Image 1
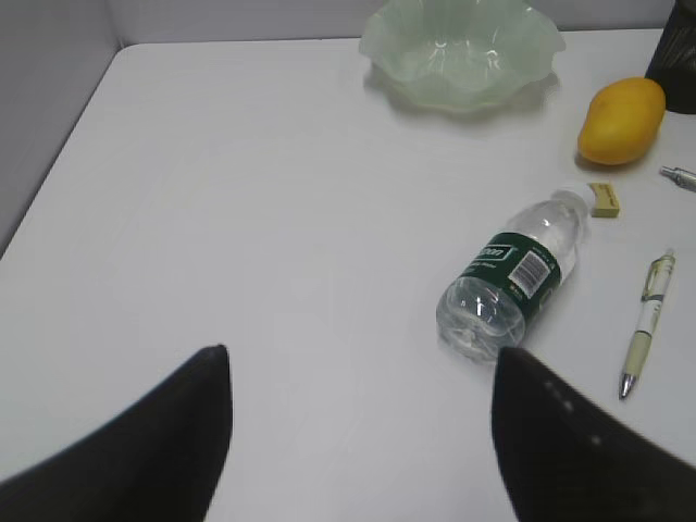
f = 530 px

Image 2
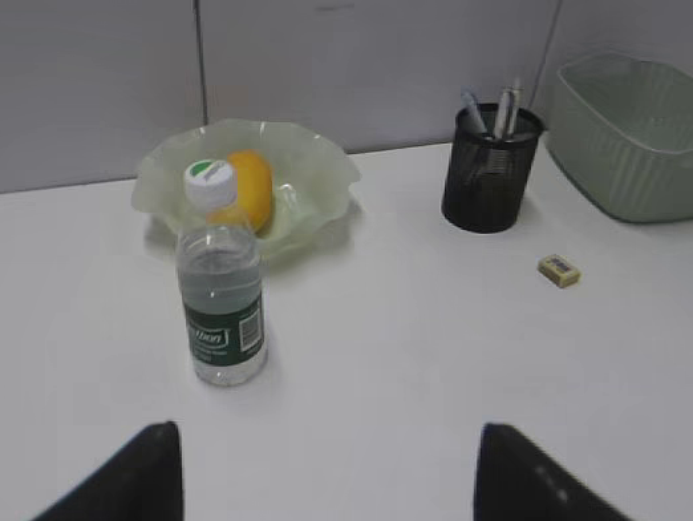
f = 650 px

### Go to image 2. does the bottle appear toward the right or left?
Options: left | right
left

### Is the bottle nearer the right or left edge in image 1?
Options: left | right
right

